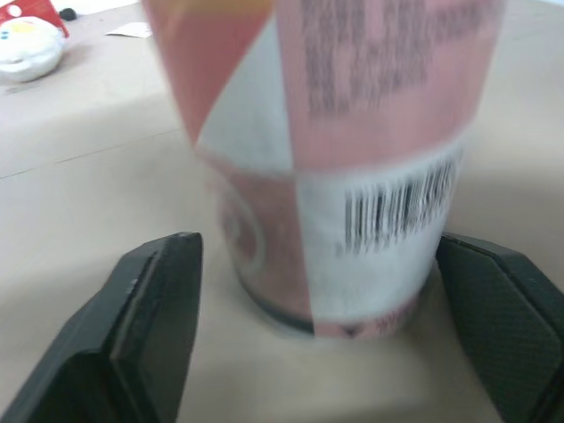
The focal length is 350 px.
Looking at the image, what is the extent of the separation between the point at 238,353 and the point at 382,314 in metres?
0.04

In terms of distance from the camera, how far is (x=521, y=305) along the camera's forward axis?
0.06m

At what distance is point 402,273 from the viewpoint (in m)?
0.07

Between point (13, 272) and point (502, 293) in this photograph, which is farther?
point (13, 272)

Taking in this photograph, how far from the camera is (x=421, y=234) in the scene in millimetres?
67

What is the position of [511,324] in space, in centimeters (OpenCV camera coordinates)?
(4.4, 2.1, 6.6)

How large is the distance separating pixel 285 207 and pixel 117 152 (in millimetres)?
145

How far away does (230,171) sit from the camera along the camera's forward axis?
0.202 feet

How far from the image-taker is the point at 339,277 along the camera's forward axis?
6.9 cm

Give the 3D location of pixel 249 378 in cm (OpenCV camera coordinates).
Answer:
(-0.8, 4.0, 8.3)

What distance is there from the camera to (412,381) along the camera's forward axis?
0.08 metres

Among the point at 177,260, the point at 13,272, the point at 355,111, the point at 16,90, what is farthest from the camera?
the point at 16,90

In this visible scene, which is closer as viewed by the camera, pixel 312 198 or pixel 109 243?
pixel 312 198

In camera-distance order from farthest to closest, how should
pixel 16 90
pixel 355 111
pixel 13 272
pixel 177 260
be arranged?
pixel 16 90, pixel 13 272, pixel 177 260, pixel 355 111

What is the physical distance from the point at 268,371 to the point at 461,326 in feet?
0.15

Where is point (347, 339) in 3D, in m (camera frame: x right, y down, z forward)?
(0.016, 0.032, 0.088)

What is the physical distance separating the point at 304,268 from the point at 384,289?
1.9 cm

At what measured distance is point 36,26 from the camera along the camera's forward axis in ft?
0.93

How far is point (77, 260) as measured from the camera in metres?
0.12

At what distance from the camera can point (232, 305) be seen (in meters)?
0.10

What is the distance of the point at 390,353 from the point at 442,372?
1.2cm

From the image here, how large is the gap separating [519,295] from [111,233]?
125 millimetres

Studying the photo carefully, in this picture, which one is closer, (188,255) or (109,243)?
(188,255)
